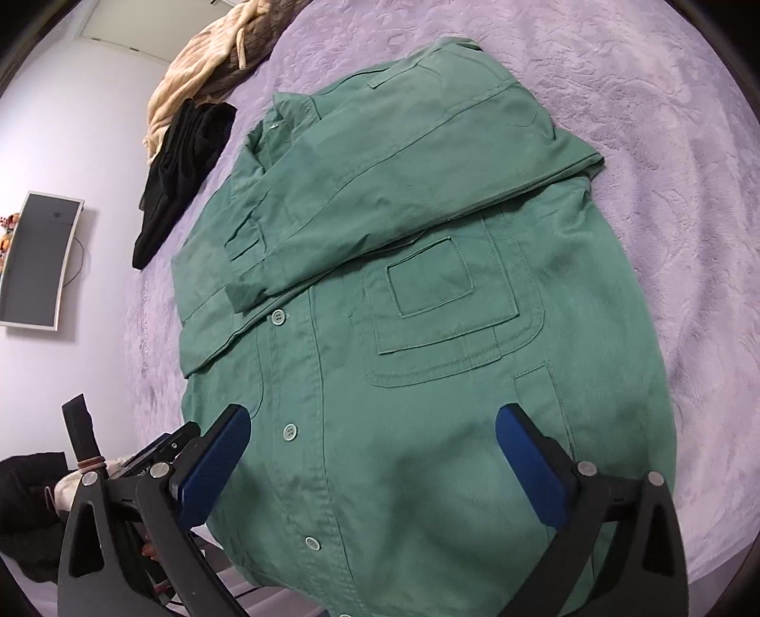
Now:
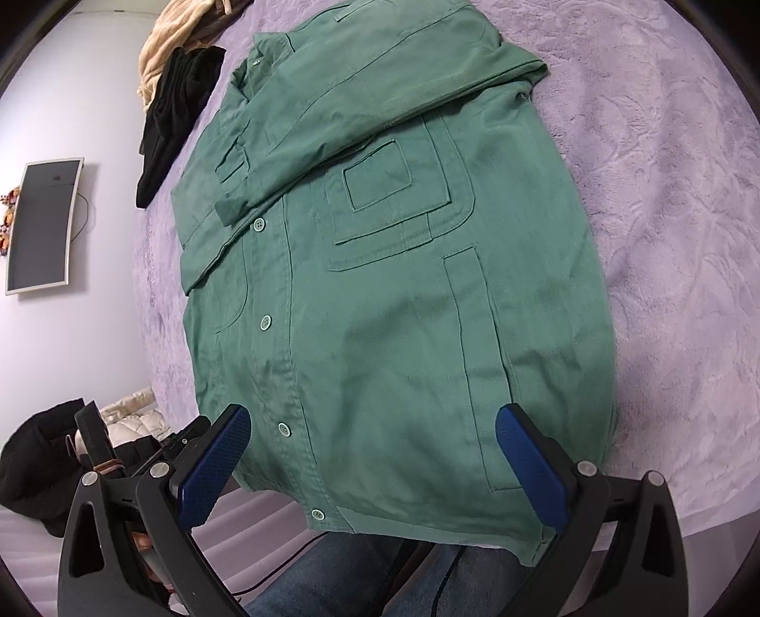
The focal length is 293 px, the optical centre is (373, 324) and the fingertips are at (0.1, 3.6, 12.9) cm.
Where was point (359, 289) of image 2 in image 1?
[415, 410]
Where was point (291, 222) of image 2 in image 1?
[320, 320]
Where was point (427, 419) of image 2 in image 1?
[493, 539]
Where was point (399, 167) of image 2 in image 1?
[458, 271]
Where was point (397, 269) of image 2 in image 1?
[461, 390]
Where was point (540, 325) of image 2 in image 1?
[619, 445]
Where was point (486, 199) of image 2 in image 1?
[558, 313]
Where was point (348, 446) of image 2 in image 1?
[395, 565]
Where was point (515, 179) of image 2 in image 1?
[592, 295]
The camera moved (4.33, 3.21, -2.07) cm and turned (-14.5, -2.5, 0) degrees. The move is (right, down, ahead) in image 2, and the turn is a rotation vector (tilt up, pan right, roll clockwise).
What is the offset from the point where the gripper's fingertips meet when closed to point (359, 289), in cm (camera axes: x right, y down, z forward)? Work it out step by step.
In image 1: (415, 410)
Lens distortion: small
With the camera's turn undone = (415, 410) rotated by (14.5, 2.5, 0) degrees = (426, 334)
Disparity in x = 426 - 359 = 67 px
Pixels from centre = 426 - 373 = 53 px
Depth = (focal length · move right - pixels from centre · move ahead) / disparity = (293 · 4.33 - 53 · (-2.07)) / 67 = (1268.69 - (-109.71)) / 67 = 1378.4 / 67 = 20.6 cm
Right of the camera = (x - centre x) · depth / focal length = (359 - 373) · 20.6 / 293 = -1.0 cm
Down from the camera = (y - centre y) · depth / focal length = (289 - 324) · 20.6 / 293 = -2.5 cm
From the fingertips = (right, down, depth) - fingertips = (-1.0, -2.5, 20.6) - (0.1, 3.6, 12.9) = (-1.1, -6.1, 7.7) cm
Between the fingers? no
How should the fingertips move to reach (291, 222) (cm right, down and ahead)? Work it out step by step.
In image 1: (320, 320)
Lens distortion: too large to triangulate
Depth by eye ≈ 25.4 cm
Right of the camera ≈ -7.7 cm
Down from the camera ≈ -9.5 cm
From the fingertips = (right, down, depth) - fingertips = (-7.7, -9.5, 25.4) - (0.1, 3.6, 12.9) = (-7.8, -13.1, 12.5) cm
Between the fingers? no
